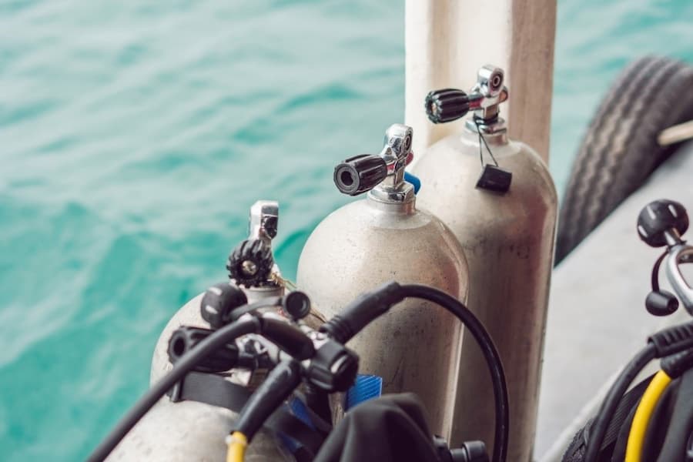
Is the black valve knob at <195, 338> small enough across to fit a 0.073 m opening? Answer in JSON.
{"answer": true}
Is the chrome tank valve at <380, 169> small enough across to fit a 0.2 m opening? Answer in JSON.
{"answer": true}
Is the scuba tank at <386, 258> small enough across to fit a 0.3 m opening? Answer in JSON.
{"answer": true}
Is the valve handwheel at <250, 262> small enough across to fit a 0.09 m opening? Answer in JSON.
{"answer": true}
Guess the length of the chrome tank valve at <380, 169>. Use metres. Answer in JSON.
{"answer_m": 0.11}
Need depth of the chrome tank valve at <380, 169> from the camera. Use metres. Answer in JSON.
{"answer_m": 1.54}
